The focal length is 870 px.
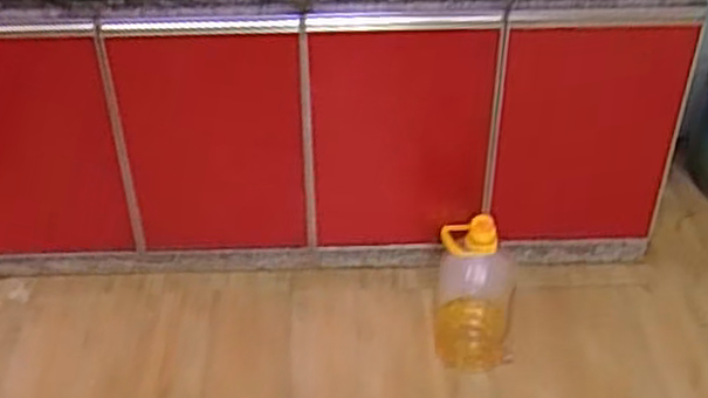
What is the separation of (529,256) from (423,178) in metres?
0.299

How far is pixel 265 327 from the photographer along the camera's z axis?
1.809 m

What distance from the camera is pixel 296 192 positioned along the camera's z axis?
2012mm

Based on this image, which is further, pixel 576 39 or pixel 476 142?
pixel 476 142

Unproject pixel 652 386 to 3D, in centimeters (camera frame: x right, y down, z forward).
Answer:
(58.6, 36.9, 171.3)

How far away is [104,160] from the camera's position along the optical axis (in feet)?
6.055

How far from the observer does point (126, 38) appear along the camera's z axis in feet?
5.442

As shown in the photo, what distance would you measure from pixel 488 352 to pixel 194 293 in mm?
663

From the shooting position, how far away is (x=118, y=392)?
176.3cm

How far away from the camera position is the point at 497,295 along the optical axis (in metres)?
1.745

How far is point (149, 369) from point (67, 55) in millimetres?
658

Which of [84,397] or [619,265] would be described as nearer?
[84,397]

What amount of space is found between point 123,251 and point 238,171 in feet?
1.025

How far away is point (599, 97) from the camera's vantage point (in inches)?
68.32

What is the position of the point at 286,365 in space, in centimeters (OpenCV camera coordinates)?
(-13.5, 33.2, 173.5)

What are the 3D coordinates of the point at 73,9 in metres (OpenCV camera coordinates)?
(-0.511, -0.344, 1.572)

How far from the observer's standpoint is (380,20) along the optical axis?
5.287 feet

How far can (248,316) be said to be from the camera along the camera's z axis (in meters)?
1.857

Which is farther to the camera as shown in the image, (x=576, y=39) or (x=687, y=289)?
(x=687, y=289)

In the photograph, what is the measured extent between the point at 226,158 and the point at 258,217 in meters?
0.187

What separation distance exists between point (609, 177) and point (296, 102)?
68.3 cm
